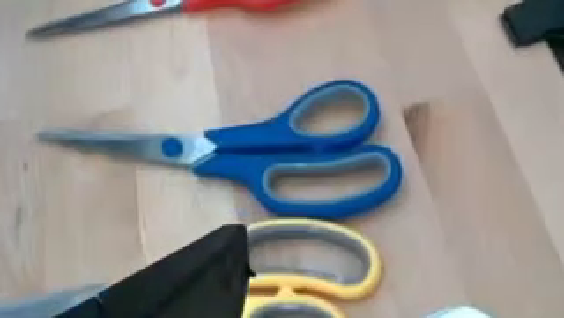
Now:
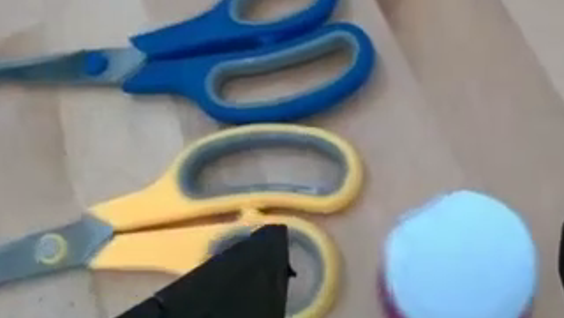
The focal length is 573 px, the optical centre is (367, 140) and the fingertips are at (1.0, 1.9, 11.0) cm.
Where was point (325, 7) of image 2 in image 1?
[366, 130]
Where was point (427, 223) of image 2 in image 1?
out of view
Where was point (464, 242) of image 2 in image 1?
out of view
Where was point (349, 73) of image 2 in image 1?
[381, 188]
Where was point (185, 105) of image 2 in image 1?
[243, 193]
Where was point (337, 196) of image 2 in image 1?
[358, 288]
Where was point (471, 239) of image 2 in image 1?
out of view
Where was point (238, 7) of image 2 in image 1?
[296, 120]
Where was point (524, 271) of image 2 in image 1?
out of view
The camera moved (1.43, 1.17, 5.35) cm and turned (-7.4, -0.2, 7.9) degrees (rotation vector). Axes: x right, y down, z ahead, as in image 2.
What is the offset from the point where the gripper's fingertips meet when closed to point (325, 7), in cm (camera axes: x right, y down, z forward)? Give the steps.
Same point in image 1: (366, 130)
Lens distortion: small
With the camera's turn undone = (366, 130) rotated by (7.4, 0.2, -7.9) degrees = (361, 56)
Shift in y = 56 - 7 = 49 px
Pixels from centre = 56 - 140 = -84 px
Depth = (focal length * move down - pixels from centre * move ahead) / shift = (573 * 1.17 - (-84) * 5.35) / 49 = (670.41 - (-449.4)) / 49 = 1119.81 / 49 = 22.9 cm
Right of the camera = (x - centre x) * depth / focal length = (325 - 367) * 22.9 / 573 = -1.7 cm
Down from the camera = (y - centre y) * depth / focal length = (7 - 140) * 22.9 / 573 = -5.3 cm
Offset = (right, down, depth) - fingertips = (-1.7, -5.3, 22.9) - (1.0, 1.9, 11.0) = (-2.7, -7.2, 11.9) cm
Between the fingers? no
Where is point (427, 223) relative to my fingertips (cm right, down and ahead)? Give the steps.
Same point in image 1: out of view, so can't triangulate
Depth: about 10.1 cm
Right of the camera = (x - centre x) * depth / focal length = (427 - 367) * 10.1 / 573 = 1.1 cm
Down from the camera = (y - centre y) * depth / focal length = (223 - 140) * 10.1 / 573 = 1.5 cm
Offset = (right, down, depth) - fingertips = (1.1, 1.5, 10.1) - (1.0, 1.9, 11.0) = (0.1, -0.4, -0.9) cm
Between the fingers? yes
